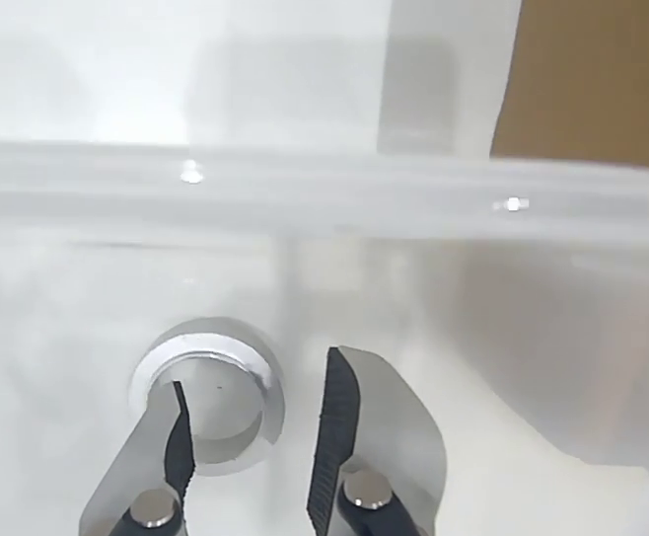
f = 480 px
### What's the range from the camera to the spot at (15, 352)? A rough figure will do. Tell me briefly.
Measured from the camera, the spot at (15, 352) is 145 millimeters away.

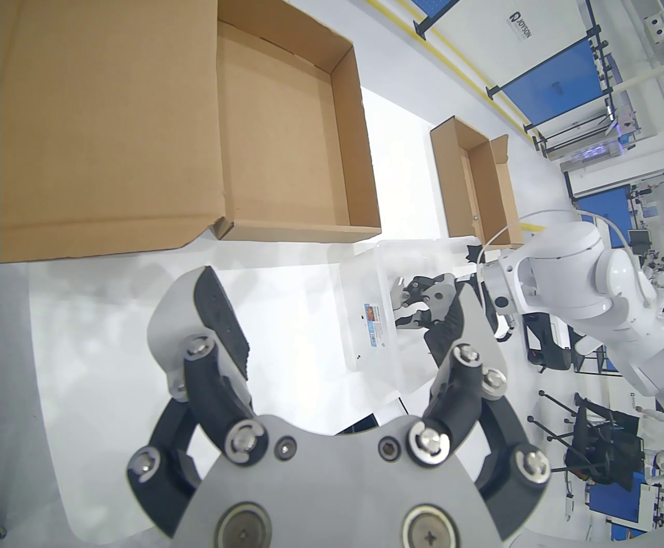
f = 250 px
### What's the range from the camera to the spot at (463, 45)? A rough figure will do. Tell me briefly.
Measured from the camera, the spot at (463, 45) is 2661 millimeters away.

